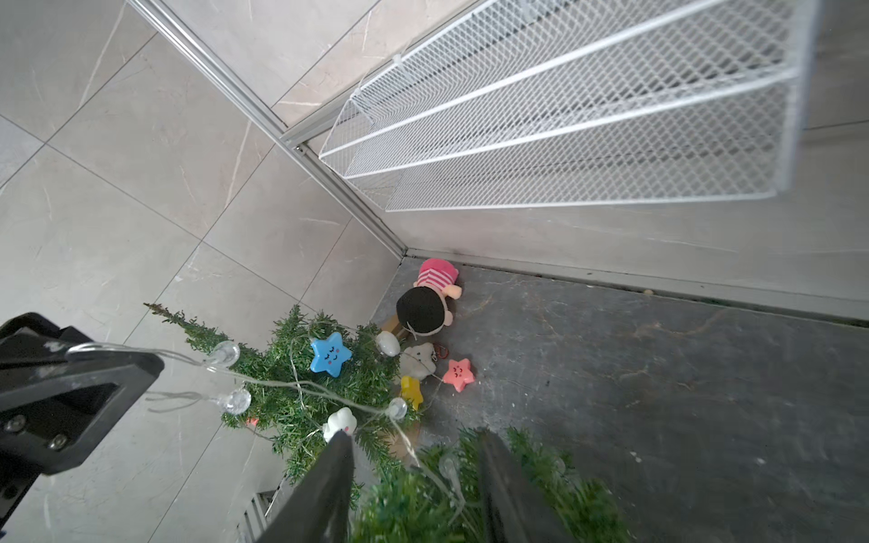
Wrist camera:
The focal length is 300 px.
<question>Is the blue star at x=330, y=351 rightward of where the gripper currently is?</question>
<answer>nope</answer>
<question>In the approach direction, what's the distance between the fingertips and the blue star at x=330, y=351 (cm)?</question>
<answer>26.6</answer>
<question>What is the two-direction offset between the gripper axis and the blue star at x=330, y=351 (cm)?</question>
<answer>left by 12.5 and down by 19.1</answer>
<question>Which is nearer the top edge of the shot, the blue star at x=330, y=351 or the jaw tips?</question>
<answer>the blue star at x=330, y=351</answer>
